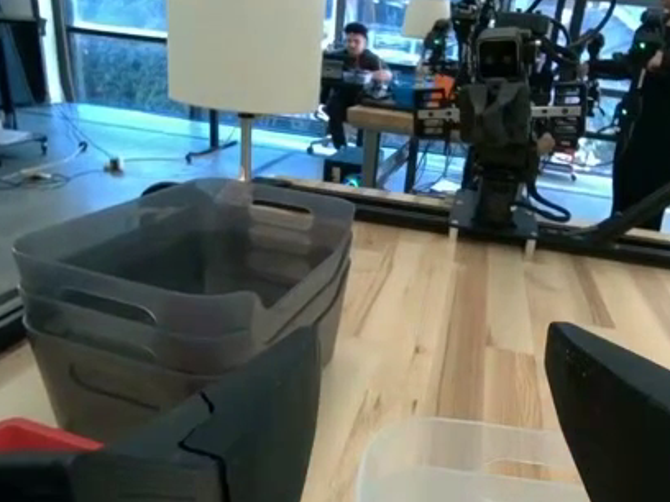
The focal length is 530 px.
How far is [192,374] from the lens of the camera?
0.928ft

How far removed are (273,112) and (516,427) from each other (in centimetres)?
37.6

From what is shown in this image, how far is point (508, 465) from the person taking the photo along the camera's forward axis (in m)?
0.341

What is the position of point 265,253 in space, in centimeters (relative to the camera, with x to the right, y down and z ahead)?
(-5.8, 0.2, 46.0)

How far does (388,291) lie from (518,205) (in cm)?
32.0

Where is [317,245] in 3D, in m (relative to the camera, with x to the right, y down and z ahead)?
(-0.013, -0.005, 0.441)

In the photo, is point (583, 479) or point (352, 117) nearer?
point (583, 479)

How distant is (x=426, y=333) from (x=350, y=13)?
4512mm

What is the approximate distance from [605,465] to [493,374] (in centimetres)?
37.5

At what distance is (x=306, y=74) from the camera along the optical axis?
558 millimetres

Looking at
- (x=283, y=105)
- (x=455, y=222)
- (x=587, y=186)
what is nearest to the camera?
(x=283, y=105)

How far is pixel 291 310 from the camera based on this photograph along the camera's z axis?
0.319 meters

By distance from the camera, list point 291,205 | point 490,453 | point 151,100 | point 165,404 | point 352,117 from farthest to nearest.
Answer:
point 151,100 > point 352,117 > point 291,205 > point 490,453 > point 165,404

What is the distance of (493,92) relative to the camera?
21.57 inches

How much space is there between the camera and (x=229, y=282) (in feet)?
1.539

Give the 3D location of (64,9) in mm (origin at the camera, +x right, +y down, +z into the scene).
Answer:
(-2346, -2118, 4872)

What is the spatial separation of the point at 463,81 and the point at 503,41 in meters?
0.059

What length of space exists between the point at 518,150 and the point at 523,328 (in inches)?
11.17

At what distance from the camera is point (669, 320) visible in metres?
0.550

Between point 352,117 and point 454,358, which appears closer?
point 454,358

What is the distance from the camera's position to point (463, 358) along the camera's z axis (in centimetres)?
45.6

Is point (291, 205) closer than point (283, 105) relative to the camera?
Yes

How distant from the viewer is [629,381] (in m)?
0.074
